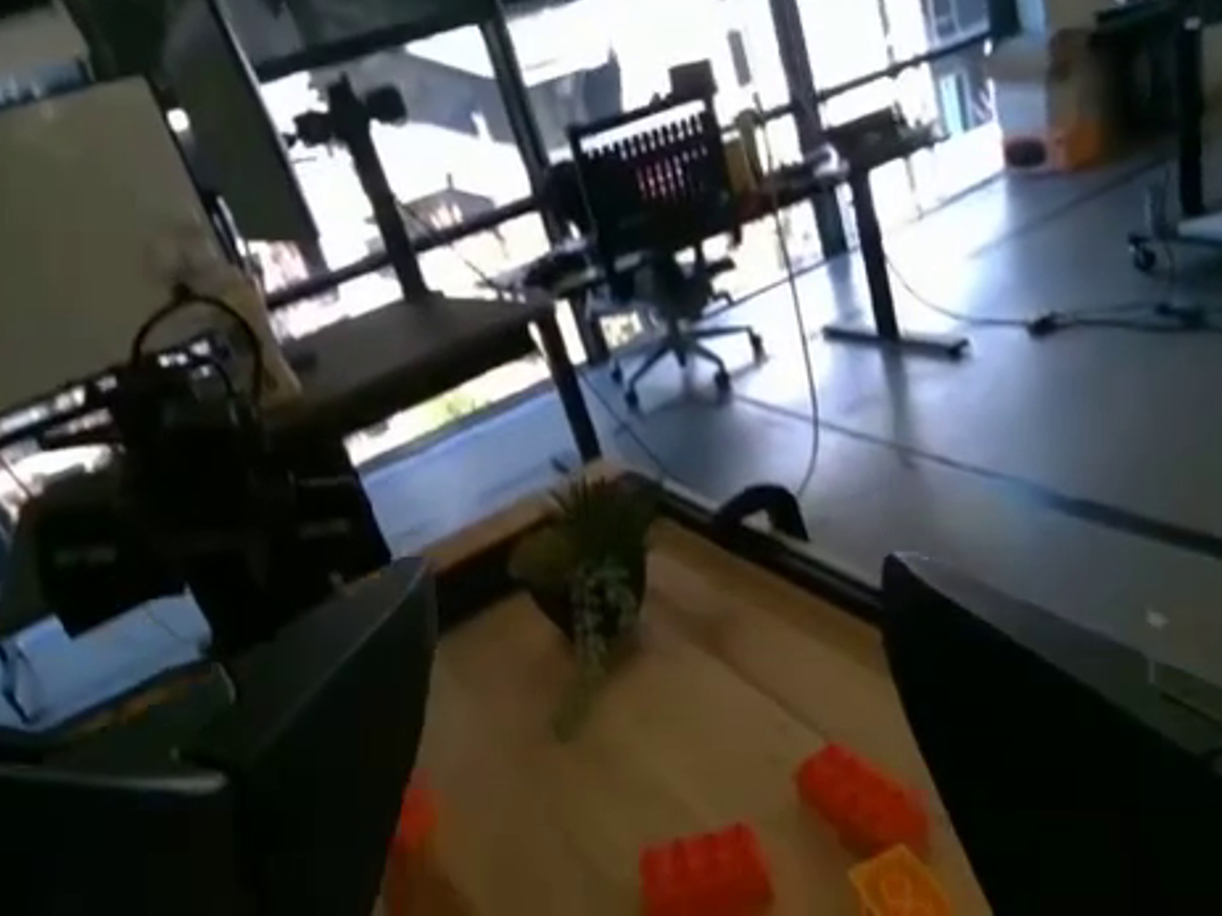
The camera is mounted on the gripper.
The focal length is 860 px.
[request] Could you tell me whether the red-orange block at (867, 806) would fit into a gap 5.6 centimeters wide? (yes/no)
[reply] Yes
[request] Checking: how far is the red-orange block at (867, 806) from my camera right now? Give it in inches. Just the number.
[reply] 17.2
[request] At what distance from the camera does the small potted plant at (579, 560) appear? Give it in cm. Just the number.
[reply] 65.2
